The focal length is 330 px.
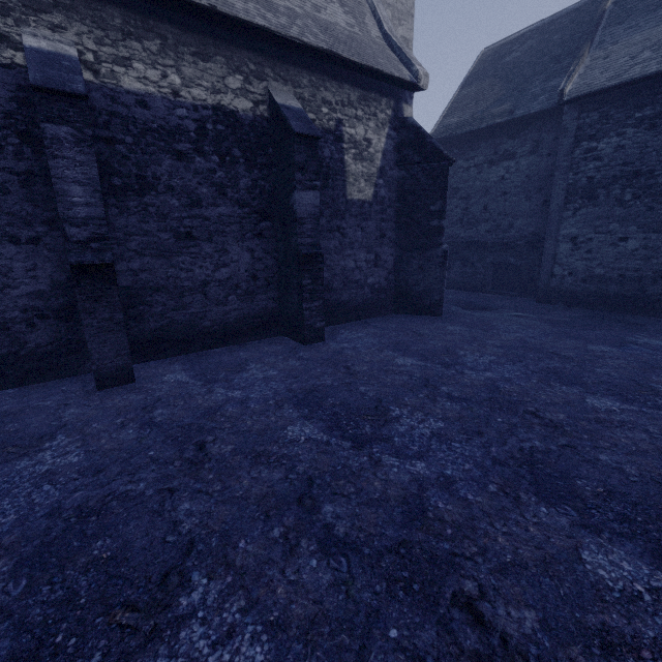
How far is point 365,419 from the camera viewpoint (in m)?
4.83

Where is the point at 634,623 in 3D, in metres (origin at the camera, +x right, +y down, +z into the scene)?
(2.05, 1.97, 2.23)

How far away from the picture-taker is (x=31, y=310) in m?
6.04

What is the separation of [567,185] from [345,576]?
14195 millimetres

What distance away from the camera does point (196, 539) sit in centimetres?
292

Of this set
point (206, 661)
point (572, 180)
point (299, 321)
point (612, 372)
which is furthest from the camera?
point (572, 180)

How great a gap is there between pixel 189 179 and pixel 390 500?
23.7 ft

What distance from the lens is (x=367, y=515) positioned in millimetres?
3143

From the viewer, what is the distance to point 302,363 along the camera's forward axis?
709 cm

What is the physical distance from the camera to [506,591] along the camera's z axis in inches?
96.3

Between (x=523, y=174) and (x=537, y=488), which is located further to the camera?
(x=523, y=174)

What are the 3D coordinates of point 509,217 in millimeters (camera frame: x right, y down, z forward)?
(7610, -4831, 14117)

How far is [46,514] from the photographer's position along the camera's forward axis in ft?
10.6

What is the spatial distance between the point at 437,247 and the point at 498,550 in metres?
9.31

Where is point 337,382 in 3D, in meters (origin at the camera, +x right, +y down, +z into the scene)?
(0.12, 0.95, 6.12)

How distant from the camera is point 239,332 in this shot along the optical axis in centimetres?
848

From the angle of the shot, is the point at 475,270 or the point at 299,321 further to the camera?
the point at 475,270

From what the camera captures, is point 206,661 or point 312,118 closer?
point 206,661

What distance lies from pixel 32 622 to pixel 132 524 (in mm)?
845

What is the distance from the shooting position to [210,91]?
7.01 metres

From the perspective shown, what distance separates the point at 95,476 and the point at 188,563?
1.84 m

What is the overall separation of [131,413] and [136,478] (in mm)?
1736

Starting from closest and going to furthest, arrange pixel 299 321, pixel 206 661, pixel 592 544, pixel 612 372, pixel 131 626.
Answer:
pixel 206 661, pixel 131 626, pixel 592 544, pixel 612 372, pixel 299 321
